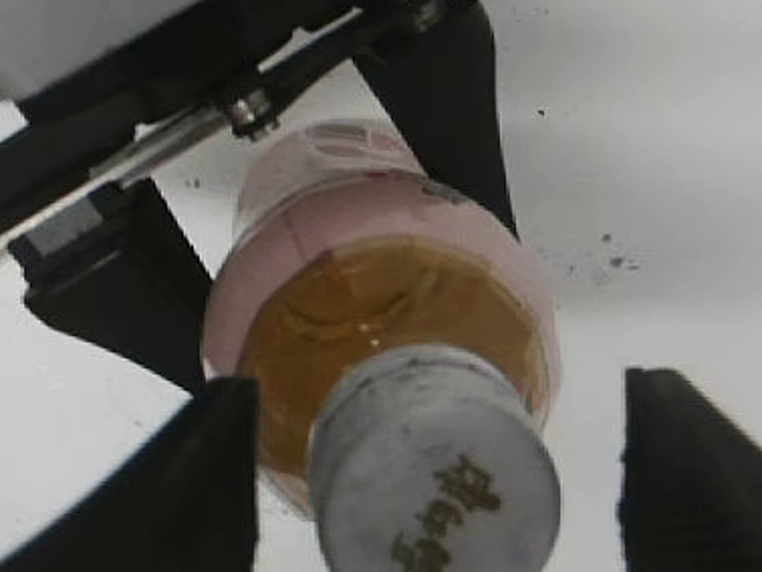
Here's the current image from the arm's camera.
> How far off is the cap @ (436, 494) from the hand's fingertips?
~0.6 inches
